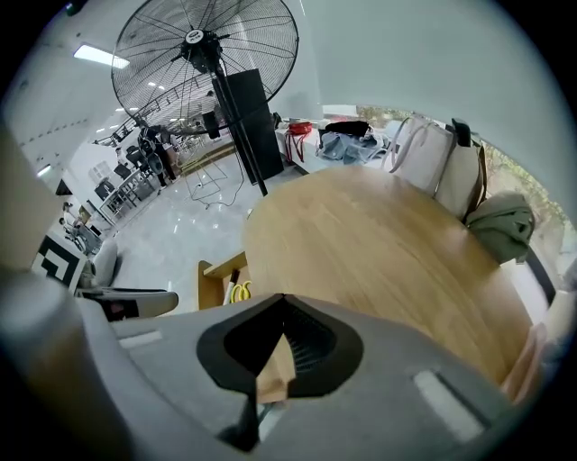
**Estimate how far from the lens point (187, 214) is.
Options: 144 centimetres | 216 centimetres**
144 centimetres

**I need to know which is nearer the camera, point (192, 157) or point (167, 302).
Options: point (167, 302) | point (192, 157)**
point (167, 302)

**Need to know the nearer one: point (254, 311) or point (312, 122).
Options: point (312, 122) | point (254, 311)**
point (254, 311)

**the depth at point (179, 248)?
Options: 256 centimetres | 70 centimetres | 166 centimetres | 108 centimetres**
108 centimetres

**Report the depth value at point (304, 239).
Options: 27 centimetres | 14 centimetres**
27 centimetres

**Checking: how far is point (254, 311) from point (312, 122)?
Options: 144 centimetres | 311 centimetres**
144 centimetres

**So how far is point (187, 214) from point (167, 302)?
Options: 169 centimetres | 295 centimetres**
169 centimetres

